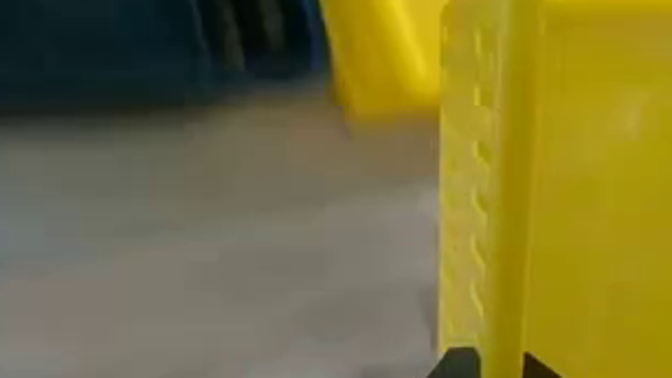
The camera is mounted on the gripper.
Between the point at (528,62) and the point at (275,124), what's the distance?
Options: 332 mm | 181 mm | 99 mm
181 mm
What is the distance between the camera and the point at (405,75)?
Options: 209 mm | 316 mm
209 mm
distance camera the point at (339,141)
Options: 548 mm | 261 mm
261 mm
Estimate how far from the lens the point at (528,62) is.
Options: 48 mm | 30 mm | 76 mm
76 mm
